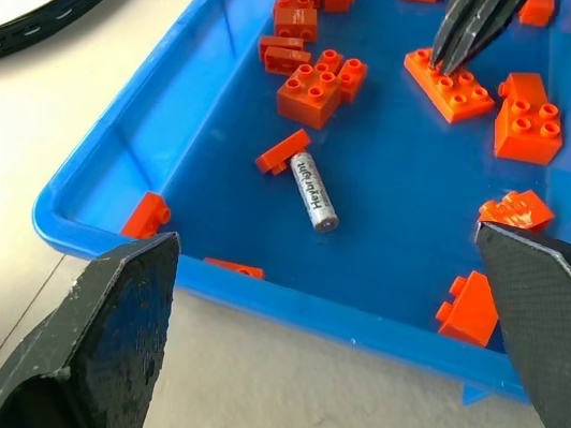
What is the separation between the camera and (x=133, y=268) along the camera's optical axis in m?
0.074

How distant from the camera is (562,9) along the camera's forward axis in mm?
291

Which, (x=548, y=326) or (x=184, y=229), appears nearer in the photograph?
(x=548, y=326)

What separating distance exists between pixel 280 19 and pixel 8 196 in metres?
0.210

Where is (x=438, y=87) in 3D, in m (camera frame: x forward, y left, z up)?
(0.262, -0.095, 0.078)

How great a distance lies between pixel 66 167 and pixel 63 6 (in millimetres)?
211

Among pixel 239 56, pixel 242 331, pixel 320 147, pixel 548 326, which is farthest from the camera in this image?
pixel 239 56

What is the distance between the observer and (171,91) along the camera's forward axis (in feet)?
0.754

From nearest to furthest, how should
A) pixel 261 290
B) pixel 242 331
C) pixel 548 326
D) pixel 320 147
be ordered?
pixel 548 326 → pixel 261 290 → pixel 242 331 → pixel 320 147

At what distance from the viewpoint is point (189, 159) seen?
0.252 metres

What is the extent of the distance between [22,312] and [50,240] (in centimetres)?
8.0

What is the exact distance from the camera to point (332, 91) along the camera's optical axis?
0.253 metres

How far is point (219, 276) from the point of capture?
0.484 ft

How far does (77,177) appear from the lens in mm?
180

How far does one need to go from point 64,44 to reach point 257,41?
149mm

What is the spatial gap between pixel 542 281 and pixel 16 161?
0.293 meters

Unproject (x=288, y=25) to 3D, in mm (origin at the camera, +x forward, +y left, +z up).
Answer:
(296, -2, 131)

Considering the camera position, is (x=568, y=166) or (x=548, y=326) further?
(x=568, y=166)

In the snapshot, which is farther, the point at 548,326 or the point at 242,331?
the point at 242,331

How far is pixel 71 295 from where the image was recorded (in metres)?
0.067

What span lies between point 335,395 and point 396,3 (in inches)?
11.29

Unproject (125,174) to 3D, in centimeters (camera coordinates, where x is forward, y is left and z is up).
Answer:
(20.8, 7.8, 1.9)

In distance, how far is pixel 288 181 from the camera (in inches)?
9.44
